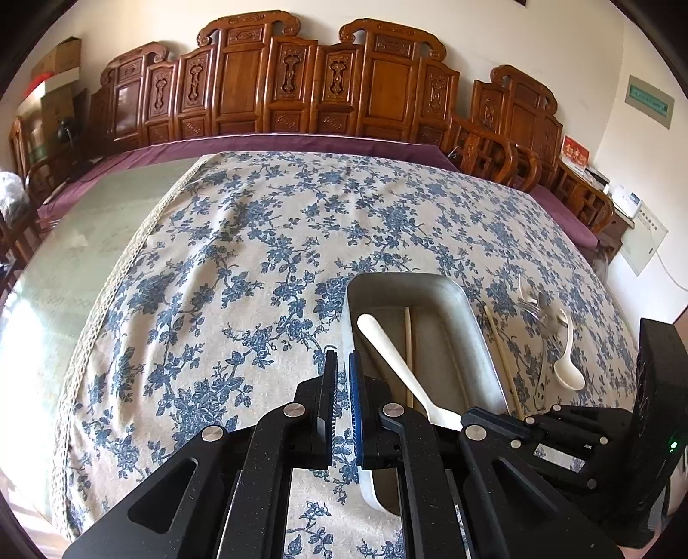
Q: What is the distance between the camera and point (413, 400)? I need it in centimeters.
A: About 22.0 cm from the camera.
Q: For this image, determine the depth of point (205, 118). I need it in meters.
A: Maybe 0.961 m.
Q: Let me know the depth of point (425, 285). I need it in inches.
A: Close to 10.5 in.
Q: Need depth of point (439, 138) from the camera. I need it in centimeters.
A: Roughly 110.5 cm.
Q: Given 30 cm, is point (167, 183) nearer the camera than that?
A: nope
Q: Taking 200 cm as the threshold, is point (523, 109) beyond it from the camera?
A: nope
